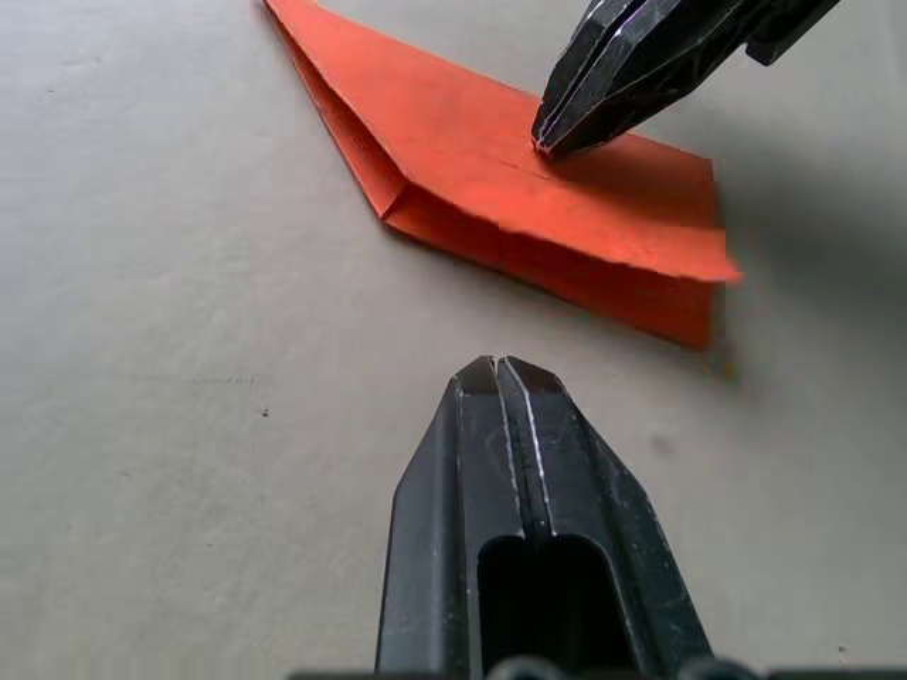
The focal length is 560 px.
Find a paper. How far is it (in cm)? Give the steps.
Pixel: (610, 227)
Edges: (314, 102), (737, 271)
Span in the image = √((737 − 314)² + (271 − 102)²) = 456 px
Real span ≈ 10.7 cm
Distance = focal length × real span / span in the image = 560 × 10.7 / 456 = 13.1 cm
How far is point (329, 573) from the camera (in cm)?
8.1
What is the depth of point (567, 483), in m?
0.06
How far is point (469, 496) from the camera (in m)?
0.06
